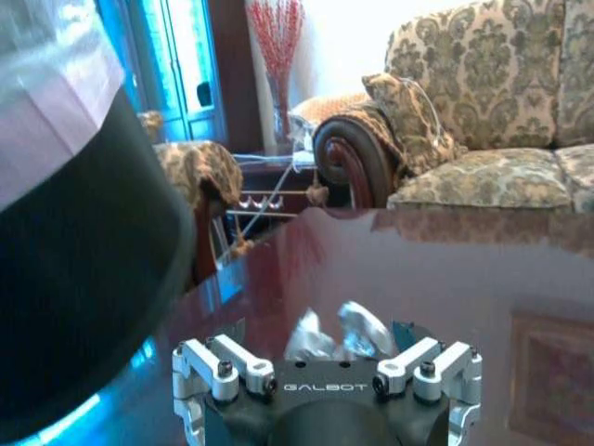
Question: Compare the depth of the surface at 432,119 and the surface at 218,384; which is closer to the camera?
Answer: the surface at 218,384

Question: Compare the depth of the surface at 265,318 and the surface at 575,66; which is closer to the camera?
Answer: the surface at 265,318

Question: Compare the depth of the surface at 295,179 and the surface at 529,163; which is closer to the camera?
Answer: the surface at 529,163

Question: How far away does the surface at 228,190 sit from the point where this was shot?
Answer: 41.2 inches

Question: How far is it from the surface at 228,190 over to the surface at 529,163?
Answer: 40.6 inches

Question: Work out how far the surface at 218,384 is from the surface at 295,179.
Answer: 50.5 inches

